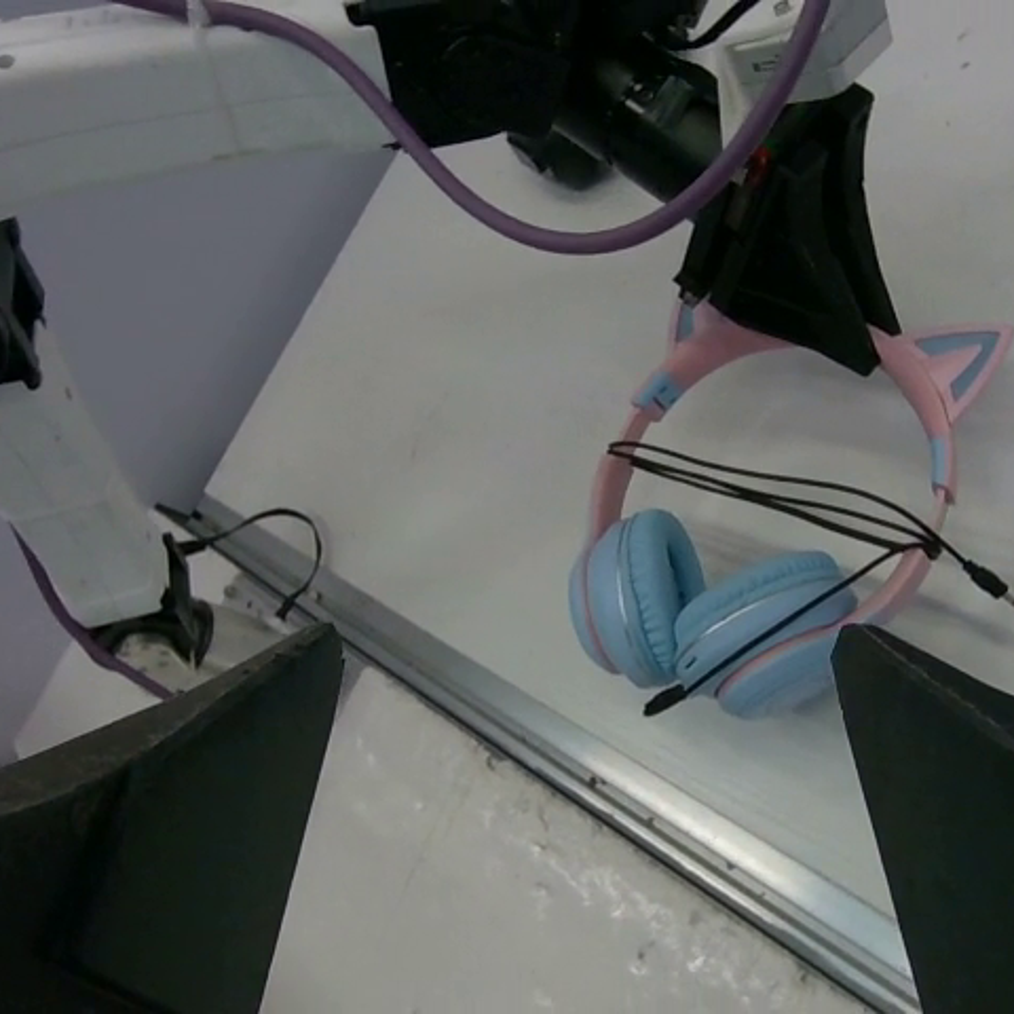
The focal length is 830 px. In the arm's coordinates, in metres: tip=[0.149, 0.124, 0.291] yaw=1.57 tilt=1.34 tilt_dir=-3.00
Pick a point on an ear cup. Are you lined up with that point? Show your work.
Ear cup: pixel (765, 592)
Where the gripper would land if lowered vertically: (934, 810)
Gap right in the image: about -0.035 m
Gap up in the image: about 0.082 m
Image right, in the arm's axes = (cos(yaw), sin(yaw)) = (cos(1.57), sin(1.57)) = (0.001, 1.000)
Image up, in the arm's axes = (-sin(yaw), cos(yaw)) = (-1.000, 0.001)
Move = gap right * image right + gap up * image up = -0.035 * (0.001, 1.000) + 0.082 * (-1.000, 0.001) = (-0.082, -0.035) m
New position = tip + move = (0.149, 0.124) + (-0.082, -0.035) = (0.067, 0.089) m
Distance to move = sqrt((-0.082)^2 + (-0.035)^2) = 0.089 m
Lined up (within 0.02 m)? 0.089 >= 0.02, so no
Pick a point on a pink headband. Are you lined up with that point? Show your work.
Pink headband: pixel (945, 368)
Where the gripper would land if lowered vertically: (934, 810)
Gap right in the image: about 0.053 m
Gap up in the image: about 0.179 m
Image right, in the arm's axes = (cos(yaw), sin(yaw)) = (cos(1.57), sin(1.57)) = (0.001, 1.000)
Image up, in the arm's axes = (-sin(yaw), cos(yaw)) = (-1.000, 0.001)
Move = gap right * image right + gap up * image up = 0.053 * (0.001, 1.000) + 0.179 * (-1.000, 0.001) = (-0.179, 0.053) m
New position = tip + move = (0.149, 0.124) + (-0.179, 0.053) = (-0.030, 0.177) m
Distance to move = sqrt((-0.179)^2 + 0.053^2) = 0.187 m
Lined up (within 0.02 m)? 0.187 >= 0.02, so no
